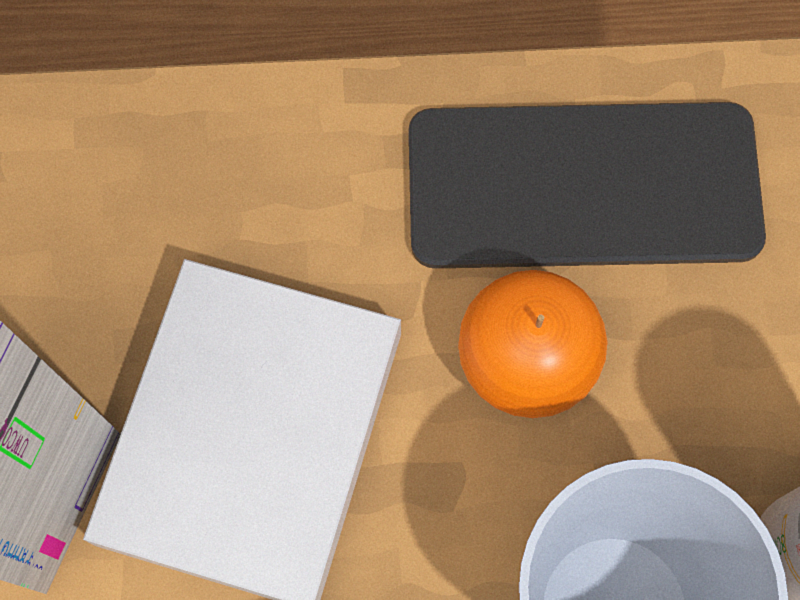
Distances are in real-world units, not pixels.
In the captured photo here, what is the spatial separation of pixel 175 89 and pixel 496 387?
0.693ft

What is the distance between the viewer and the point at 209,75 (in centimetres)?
60.6

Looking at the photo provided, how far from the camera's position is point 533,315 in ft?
1.681

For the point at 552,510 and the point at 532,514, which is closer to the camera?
the point at 552,510

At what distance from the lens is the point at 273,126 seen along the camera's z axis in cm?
59.8

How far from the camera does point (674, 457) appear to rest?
552 millimetres

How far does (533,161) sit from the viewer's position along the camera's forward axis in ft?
1.913

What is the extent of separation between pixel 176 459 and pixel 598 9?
1114 millimetres

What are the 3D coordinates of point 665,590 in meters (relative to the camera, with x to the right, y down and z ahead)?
(0.108, 0.118, 0.531)

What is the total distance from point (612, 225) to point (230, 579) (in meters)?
0.222

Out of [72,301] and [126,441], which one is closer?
[126,441]

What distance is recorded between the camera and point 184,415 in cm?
53.4

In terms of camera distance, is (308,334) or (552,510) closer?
(552,510)

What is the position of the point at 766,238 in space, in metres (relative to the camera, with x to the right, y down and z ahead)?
(0.162, -0.027, 0.580)

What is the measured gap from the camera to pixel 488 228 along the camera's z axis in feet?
1.883

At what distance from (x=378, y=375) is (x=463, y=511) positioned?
6.7 centimetres

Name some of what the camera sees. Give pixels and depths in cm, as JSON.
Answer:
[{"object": "box", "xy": [246, 434], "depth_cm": 53.1}]

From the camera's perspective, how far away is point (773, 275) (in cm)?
57.5
